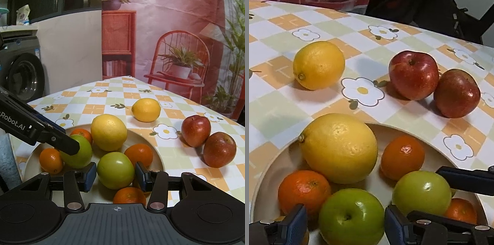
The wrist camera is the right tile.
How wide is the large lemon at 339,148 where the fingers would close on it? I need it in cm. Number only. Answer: 6.1
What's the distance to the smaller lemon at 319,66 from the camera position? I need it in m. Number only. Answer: 0.277
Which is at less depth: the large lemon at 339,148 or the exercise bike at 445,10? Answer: large lemon
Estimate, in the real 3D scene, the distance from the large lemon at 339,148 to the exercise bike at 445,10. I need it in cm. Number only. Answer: 121.7
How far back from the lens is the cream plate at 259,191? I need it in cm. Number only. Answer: 18.3
